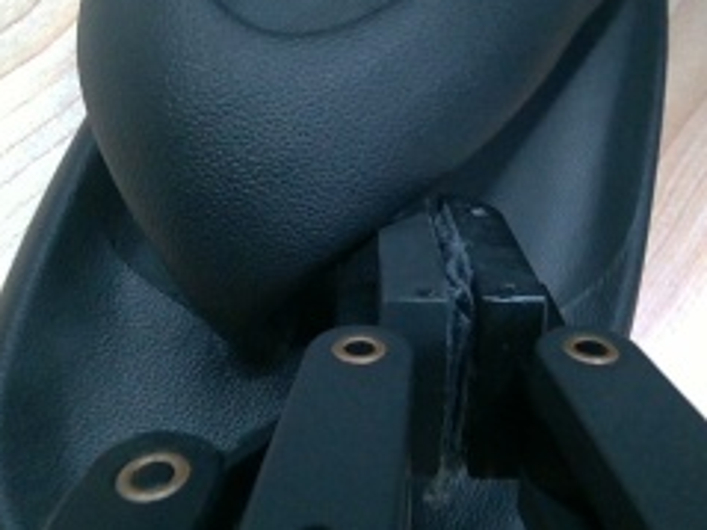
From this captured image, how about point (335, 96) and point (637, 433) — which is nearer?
point (637, 433)

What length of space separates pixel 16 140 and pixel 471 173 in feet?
0.307

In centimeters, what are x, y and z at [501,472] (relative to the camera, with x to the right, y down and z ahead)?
(2.0, 2.7, 8.6)

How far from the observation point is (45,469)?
0.096m

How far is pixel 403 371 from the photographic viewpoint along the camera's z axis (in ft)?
0.227

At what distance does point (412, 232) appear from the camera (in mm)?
94

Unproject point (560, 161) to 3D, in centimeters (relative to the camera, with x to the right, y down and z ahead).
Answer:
(4.7, -2.4, 14.5)

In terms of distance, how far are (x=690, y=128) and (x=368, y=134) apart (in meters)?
0.120

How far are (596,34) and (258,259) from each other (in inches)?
4.56

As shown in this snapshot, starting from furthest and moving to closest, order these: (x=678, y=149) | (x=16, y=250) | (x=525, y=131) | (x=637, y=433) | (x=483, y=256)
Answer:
1. (x=678, y=149)
2. (x=525, y=131)
3. (x=16, y=250)
4. (x=483, y=256)
5. (x=637, y=433)

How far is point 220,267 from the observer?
0.094 metres

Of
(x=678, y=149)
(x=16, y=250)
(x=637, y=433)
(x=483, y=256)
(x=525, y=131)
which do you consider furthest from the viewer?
(x=678, y=149)

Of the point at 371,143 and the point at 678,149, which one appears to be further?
the point at 678,149

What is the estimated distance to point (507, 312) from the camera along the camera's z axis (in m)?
0.079

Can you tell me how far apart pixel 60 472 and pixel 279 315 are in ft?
0.129

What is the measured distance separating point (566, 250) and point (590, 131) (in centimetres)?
3.4

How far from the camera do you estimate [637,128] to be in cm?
15.5

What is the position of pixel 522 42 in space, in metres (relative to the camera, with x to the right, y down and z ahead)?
(0.027, -0.035, 0.100)

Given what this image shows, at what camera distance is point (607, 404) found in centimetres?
6.4

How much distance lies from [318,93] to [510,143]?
0.217 ft

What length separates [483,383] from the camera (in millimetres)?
82

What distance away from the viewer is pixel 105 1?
3.80 inches

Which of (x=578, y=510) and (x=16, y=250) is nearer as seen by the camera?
(x=578, y=510)
